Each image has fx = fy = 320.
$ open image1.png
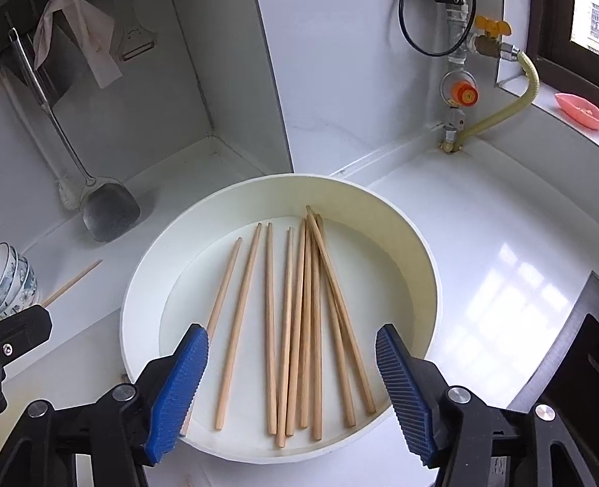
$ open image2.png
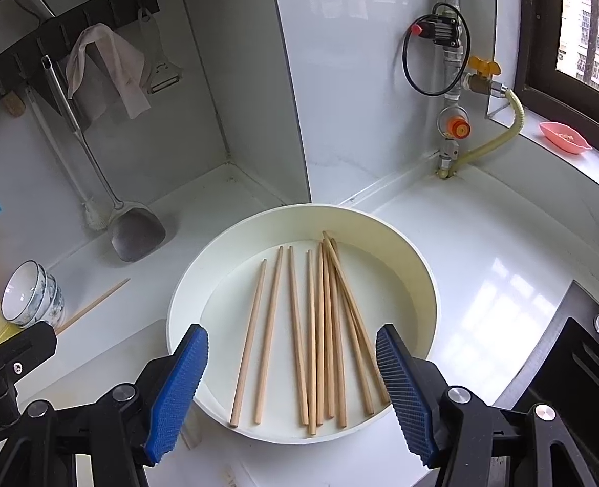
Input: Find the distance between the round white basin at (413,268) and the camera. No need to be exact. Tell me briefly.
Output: Maybe 35 centimetres.
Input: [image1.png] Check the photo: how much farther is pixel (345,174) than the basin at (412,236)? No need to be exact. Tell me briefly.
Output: Close to 13 centimetres.
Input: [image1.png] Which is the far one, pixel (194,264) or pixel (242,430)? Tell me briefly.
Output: Pixel (194,264), I'd say.
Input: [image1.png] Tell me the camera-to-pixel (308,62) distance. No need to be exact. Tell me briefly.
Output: About 29 centimetres.
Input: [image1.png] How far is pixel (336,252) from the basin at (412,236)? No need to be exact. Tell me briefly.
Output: About 9 centimetres apart.
